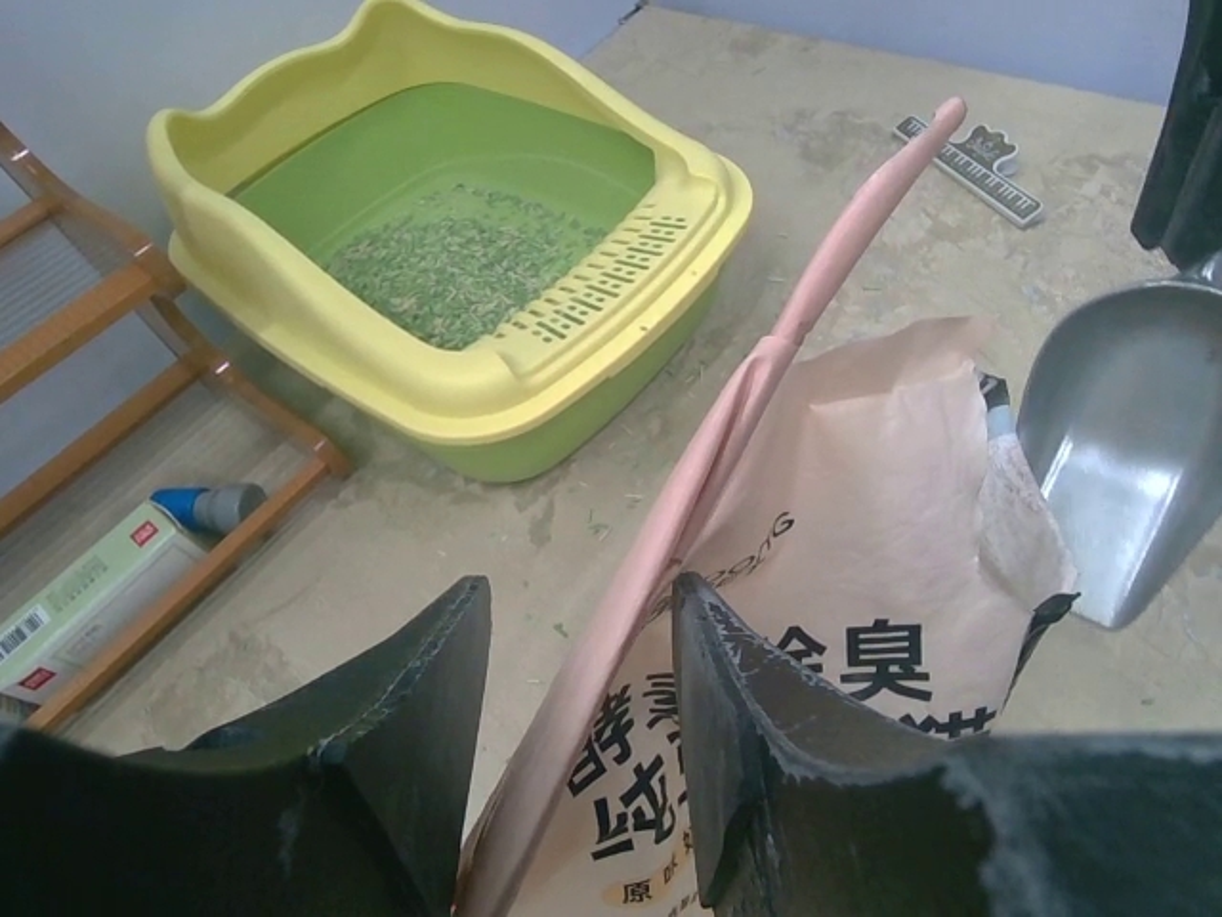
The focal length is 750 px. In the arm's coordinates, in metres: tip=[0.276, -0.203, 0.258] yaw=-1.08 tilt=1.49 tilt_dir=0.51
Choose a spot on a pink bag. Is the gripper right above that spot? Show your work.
Pink bag: pixel (757, 491)
Where the gripper would land: (684, 840)
Offset right in the image ~ 0.037 m
Offset up in the image ~ 0.021 m
Image right, in the arm's axes = (cos(yaw), sin(yaw)) = (cos(-1.08), sin(-1.08)) = (0.471, -0.882)
Image up, in the arm's axes = (-sin(yaw), cos(yaw)) = (0.882, 0.471)
Move = offset right * image right + offset up * image up = 0.037 * (0.471, -0.882) + 0.021 * (0.882, 0.471) = (0.036, -0.023) m
Target = tip + move = (0.276, -0.203) + (0.036, -0.023) = (0.312, -0.226) m
Length of the move = sqrt(0.036**2 + (-0.023)**2) = 0.043 m
Lined up (within 0.02 m)? 0.043 >= 0.02, so no
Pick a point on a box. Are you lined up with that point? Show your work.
Box: pixel (62, 629)
Where the gripper would land: (684, 840)
Offset right in the image ~ -0.314 m
Offset up in the image ~ 0.096 m
Image right, in the arm's axes = (cos(yaw), sin(yaw)) = (cos(-1.08), sin(-1.08)) = (0.471, -0.882)
Image up, in the arm's axes = (-sin(yaw), cos(yaw)) = (0.882, 0.471)
Move = offset right * image right + offset up * image up = -0.314 * (0.471, -0.882) + 0.096 * (0.882, 0.471) = (-0.063, 0.322) m
Target = tip + move = (0.276, -0.203) + (-0.063, 0.322) = (0.213, 0.119) m
Length of the move = sqrt((-0.063)**2 + 0.322**2) = 0.328 m
Lined up (within 0.02 m)? 0.328 >= 0.02, so no
